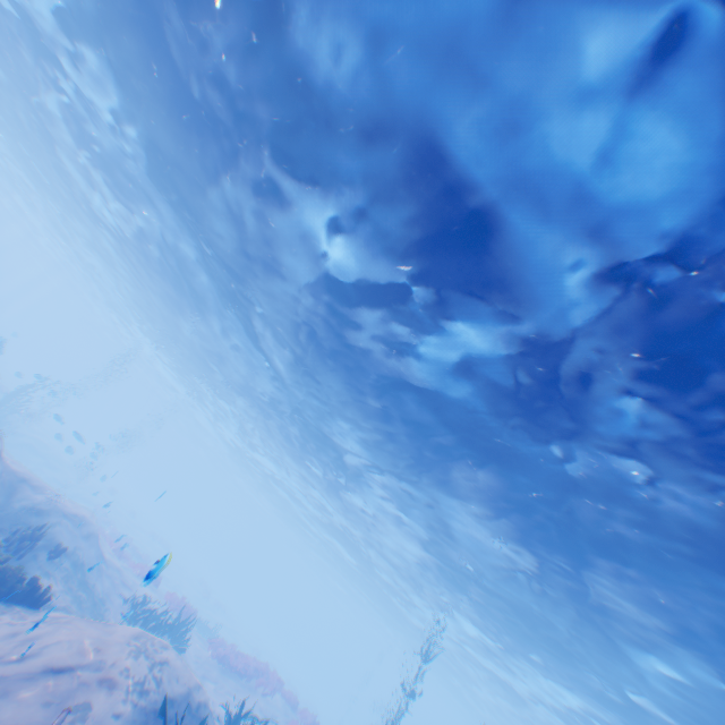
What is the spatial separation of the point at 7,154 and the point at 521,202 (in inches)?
1786

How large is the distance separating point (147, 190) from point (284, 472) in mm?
26371

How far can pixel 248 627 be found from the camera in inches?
2037

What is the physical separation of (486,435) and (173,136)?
598 inches

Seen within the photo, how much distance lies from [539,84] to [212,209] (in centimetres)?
1251

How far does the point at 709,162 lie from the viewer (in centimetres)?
496

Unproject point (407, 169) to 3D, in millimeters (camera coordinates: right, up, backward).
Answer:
(980, 4231, -7941)

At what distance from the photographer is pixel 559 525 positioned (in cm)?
1194

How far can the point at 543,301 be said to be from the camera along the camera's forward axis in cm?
771

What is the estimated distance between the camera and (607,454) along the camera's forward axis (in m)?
8.98

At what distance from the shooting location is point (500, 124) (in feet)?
20.7

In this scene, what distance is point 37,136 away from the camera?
23.4 meters

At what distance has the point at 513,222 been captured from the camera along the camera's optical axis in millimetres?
7137

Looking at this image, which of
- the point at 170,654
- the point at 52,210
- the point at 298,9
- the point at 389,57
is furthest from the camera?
the point at 52,210

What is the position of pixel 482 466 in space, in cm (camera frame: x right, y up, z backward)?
(422, -366, -1281)

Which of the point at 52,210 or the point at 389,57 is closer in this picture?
the point at 389,57

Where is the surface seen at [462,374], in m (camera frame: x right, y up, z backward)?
(2.95, -0.35, -10.66)

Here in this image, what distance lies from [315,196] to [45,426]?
1770 inches

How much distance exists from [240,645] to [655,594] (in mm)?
40190

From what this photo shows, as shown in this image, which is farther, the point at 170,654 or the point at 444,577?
the point at 444,577

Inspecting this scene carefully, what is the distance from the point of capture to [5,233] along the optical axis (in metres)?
77.2

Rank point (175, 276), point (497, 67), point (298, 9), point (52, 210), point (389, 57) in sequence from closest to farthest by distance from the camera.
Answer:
point (497, 67)
point (389, 57)
point (298, 9)
point (175, 276)
point (52, 210)

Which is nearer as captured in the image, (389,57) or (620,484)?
(389,57)
